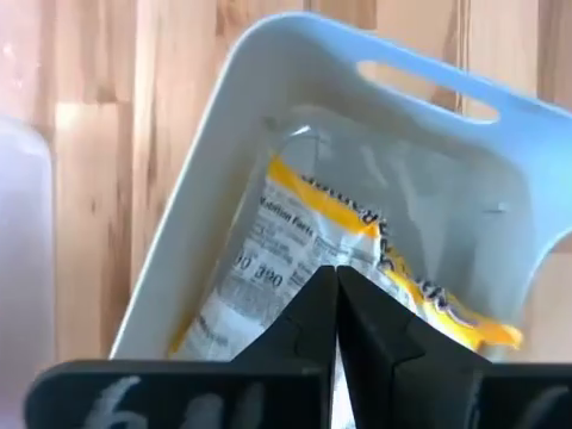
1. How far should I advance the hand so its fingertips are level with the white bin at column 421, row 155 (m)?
0.107 metres.
